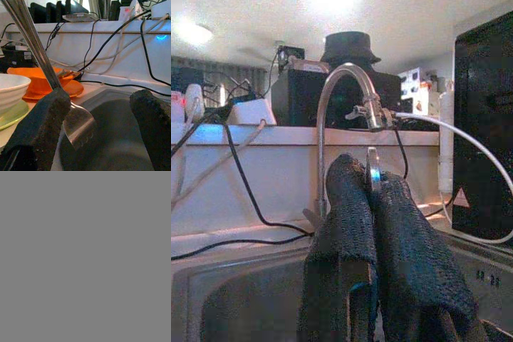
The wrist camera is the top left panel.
farthest of pixel [6, 102] and pixel [150, 10] - pixel [150, 10]
farthest of pixel [47, 160] and pixel [163, 55] - pixel [163, 55]
farthest of pixel [163, 29] and pixel [5, 99] - pixel [163, 29]
estimated 3D distance, pixel [6, 102] to pixel [116, 32] - 37.8 cm
pixel [116, 32] camera depth - 45.2 cm
range pixel [5, 99] to pixel [150, 10] - 47.4 cm
